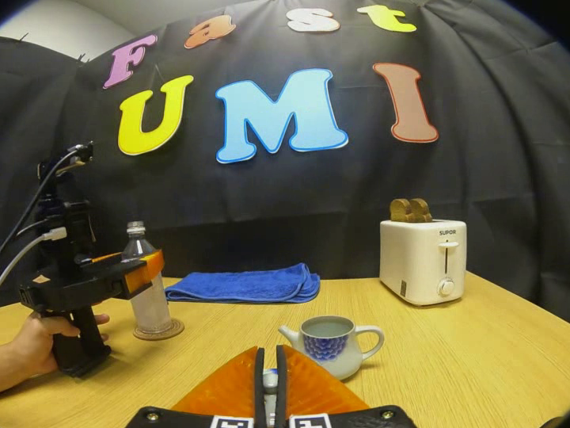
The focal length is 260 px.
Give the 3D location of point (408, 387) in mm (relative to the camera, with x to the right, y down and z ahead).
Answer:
(130, 189, 174)

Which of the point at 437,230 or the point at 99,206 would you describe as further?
the point at 99,206

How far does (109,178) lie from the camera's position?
708mm

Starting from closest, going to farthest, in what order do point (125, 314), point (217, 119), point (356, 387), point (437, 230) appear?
1. point (356, 387)
2. point (437, 230)
3. point (125, 314)
4. point (217, 119)

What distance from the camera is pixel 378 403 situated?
15.9 centimetres

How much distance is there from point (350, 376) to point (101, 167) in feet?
3.130

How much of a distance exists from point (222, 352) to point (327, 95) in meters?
0.717

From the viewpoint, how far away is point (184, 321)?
390 mm

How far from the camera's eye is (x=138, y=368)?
0.732ft

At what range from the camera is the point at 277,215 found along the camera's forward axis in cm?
65.1

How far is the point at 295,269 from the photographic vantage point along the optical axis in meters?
0.617

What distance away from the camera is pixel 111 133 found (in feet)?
2.330

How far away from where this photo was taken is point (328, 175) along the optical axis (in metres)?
0.634

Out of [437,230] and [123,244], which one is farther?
[123,244]

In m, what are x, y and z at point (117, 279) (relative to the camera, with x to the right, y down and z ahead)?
(-0.180, 0.076, 0.221)

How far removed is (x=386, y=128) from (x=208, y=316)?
66.6 cm

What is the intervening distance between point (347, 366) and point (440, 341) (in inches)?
6.00

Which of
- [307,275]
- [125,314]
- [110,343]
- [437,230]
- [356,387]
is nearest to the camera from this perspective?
[356,387]

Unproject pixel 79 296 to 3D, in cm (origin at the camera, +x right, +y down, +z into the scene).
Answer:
(-19.5, 8.3, 17.0)

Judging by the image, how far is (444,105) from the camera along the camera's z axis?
593 millimetres

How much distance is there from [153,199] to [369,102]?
70.6 cm

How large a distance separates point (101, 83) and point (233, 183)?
2.810ft

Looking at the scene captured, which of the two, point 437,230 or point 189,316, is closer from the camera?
point 437,230
